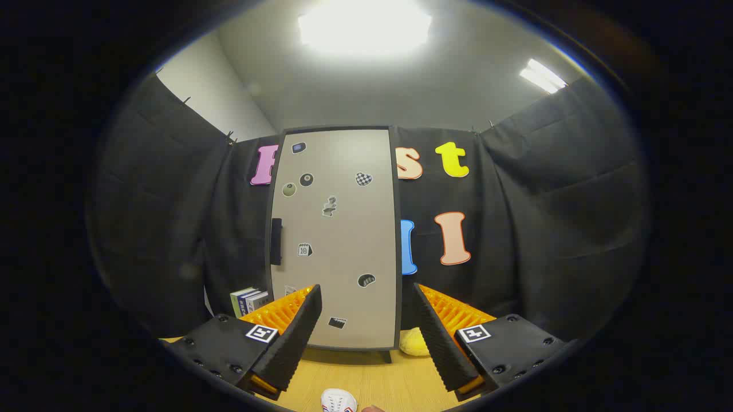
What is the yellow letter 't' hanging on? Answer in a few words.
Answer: The black curtain
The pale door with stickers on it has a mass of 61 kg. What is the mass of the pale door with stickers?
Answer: The pale door with stickers has a mass of 61 kg.
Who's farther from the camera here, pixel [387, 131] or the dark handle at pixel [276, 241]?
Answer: Pixel [387, 131]
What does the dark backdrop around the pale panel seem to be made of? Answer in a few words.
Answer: Black fabric
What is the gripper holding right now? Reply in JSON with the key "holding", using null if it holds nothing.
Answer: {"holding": null}
